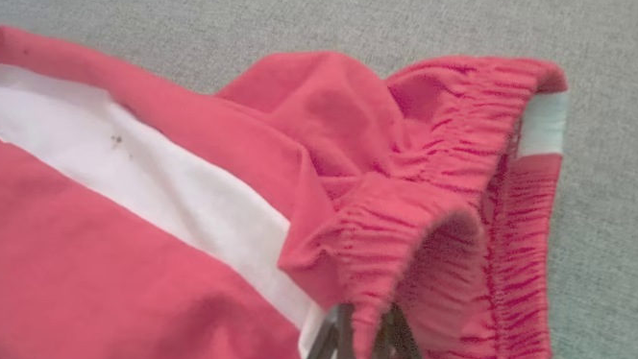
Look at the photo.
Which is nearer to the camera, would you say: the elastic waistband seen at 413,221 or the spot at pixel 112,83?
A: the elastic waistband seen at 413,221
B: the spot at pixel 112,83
A
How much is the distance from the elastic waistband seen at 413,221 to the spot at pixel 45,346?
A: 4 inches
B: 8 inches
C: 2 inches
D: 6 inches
A
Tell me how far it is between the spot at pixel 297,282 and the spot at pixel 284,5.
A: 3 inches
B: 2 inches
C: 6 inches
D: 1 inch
C
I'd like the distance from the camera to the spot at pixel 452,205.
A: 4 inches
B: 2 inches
A
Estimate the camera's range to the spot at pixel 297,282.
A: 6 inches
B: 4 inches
B
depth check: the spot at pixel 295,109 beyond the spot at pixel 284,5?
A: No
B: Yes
A
